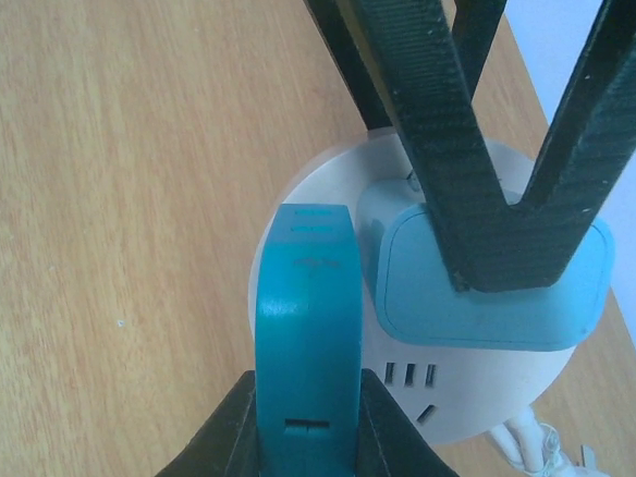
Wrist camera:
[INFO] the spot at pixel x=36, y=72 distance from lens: 0.234m
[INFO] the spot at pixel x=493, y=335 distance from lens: 0.080m
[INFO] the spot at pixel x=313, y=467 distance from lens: 0.074m
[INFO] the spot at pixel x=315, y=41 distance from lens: 0.354m
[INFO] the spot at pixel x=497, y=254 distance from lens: 0.070m
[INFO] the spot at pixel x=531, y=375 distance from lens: 0.130m
